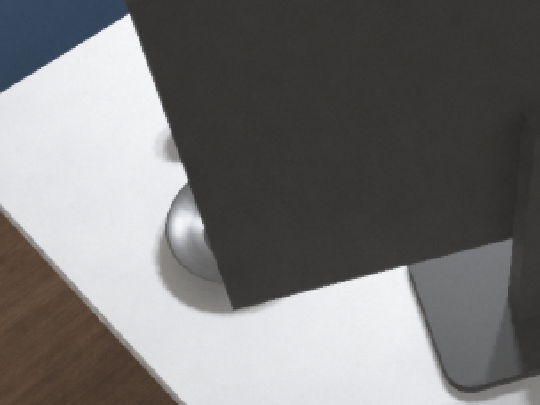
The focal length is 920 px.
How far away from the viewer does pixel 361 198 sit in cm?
72.2

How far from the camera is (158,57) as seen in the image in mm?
575

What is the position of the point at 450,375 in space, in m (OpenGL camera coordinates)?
(0.167, -0.160, -0.851)

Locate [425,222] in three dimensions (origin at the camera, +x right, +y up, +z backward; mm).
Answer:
(130, -17, -764)

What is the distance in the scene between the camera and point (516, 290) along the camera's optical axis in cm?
84.2

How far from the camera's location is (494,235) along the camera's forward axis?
79.9 centimetres

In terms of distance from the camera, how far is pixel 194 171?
2.172ft

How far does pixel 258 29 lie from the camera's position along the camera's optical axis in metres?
0.571

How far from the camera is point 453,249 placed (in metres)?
0.804

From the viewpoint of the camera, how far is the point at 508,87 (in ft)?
2.146

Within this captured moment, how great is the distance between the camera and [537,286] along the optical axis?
0.830 m
